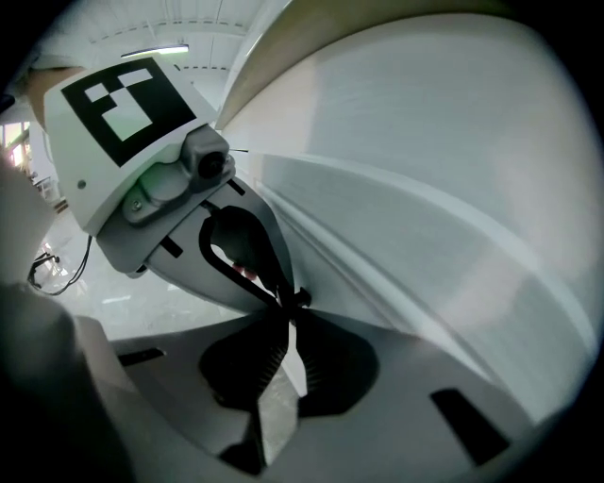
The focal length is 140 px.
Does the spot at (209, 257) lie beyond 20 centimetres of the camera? Nope.
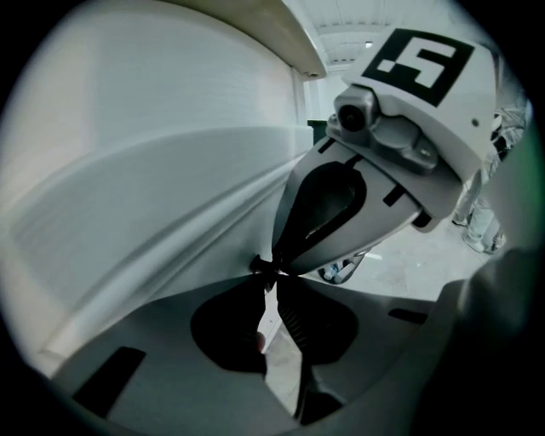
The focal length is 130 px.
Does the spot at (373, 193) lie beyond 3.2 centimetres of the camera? Yep.
